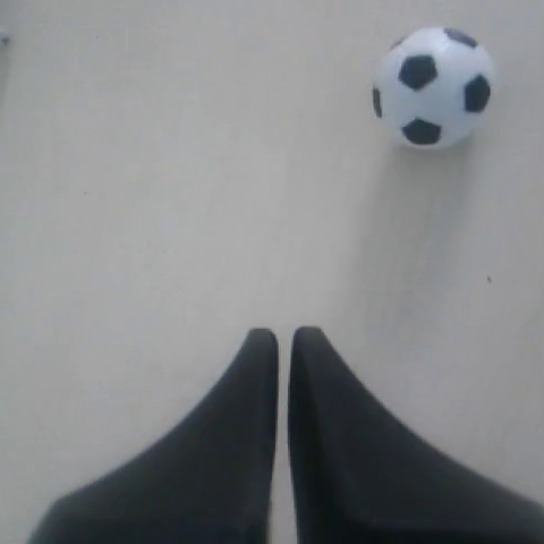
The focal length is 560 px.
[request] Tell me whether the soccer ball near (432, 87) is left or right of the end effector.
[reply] Easy: right.
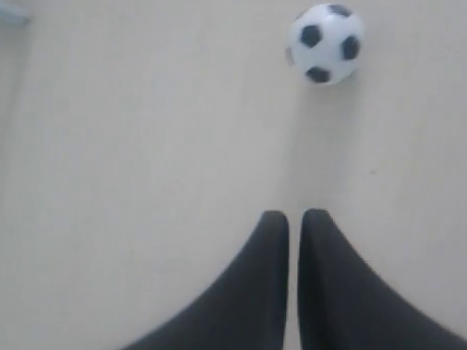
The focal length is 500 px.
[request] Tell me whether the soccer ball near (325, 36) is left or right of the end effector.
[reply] Easy: right.
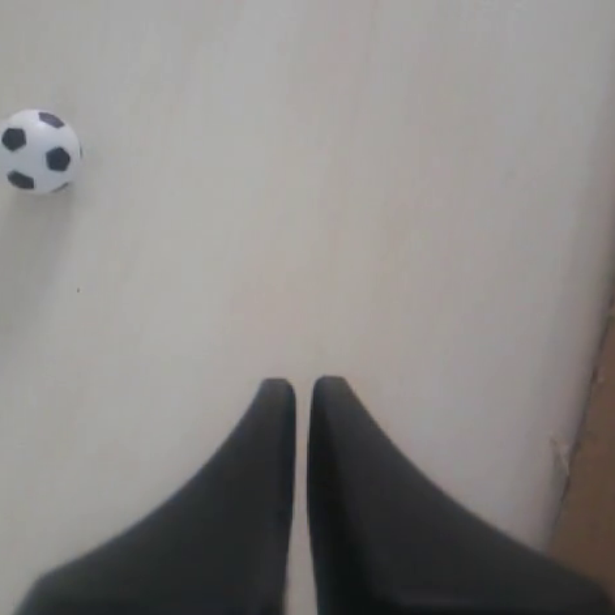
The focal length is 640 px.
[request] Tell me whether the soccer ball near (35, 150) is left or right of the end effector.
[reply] Easy: left.
